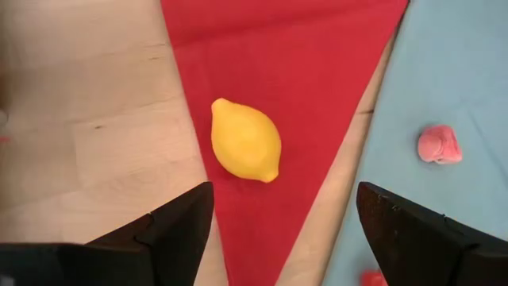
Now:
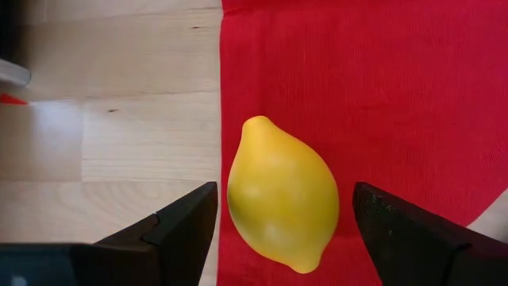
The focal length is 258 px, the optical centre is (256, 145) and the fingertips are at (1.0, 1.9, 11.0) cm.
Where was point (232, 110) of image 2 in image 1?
[194, 106]
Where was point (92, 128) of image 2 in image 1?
[82, 144]
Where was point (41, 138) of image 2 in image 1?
[32, 164]
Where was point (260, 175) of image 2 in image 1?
[231, 128]
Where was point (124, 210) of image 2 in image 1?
[127, 197]
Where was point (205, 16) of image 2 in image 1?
[158, 50]
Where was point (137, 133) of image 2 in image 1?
[124, 138]
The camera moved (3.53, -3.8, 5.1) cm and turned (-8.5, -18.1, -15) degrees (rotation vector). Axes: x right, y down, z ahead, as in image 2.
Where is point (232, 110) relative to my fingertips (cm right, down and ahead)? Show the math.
In image 1: (194, 106)
Lens distortion: small
With the camera's turn undone = (194, 106) rotated by (8.5, 18.1, 15) degrees = (293, 62)
Disparity in x = 293 - 232 = 61 px
Pixels from centre = 293 - 256 = 37 px
Depth = (focal length · move right - pixels from centre · move ahead) / disparity = (258 · 3.53 - 37 · 5.1) / 61 = (910.74 - 188.7) / 61 = 722.04 / 61 = 11.8 cm
Right of the camera = (x - centre x) · depth / focal length = (232 - 256) · 11.8 / 258 = -1.1 cm
Down from the camera = (y - centre y) · depth / focal length = (110 - 145) · 11.8 / 258 = -1.6 cm
From the fingertips = (right, down, depth) - fingertips = (-1.1, -1.6, 11.8) - (1.0, 1.9, 11.0) = (-2.1, -3.5, 0.8) cm
Between the fingers? no
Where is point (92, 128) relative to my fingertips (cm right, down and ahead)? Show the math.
In image 1: (82, 144)
Lens distortion: small
With the camera's turn undone = (82, 144) rotated by (8.5, 18.1, 15) degrees = (189, 78)
Disparity in x = 189 - 92 = 97 px
Pixels from centre = 189 - 256 = -67 px
Depth = (focal length · move right - pixels from centre · move ahead) / disparity = (258 · 3.53 - (-67) · 5.1) / 97 = (910.74 - (-341.7)) / 97 = 1252.44 / 97 = 12.9 cm
Right of the camera = (x - centre x) · depth / focal length = (92 - 256) · 12.9 / 258 = -8.2 cm
Down from the camera = (y - centre y) · depth / focal length = (128 - 145) · 12.9 / 258 = -0.9 cm
From the fingertips = (right, down, depth) - fingertips = (-8.2, -0.9, 12.9) - (1.0, 1.9, 11.0) = (-9.2, -2.8, 1.9) cm
Between the fingers? no
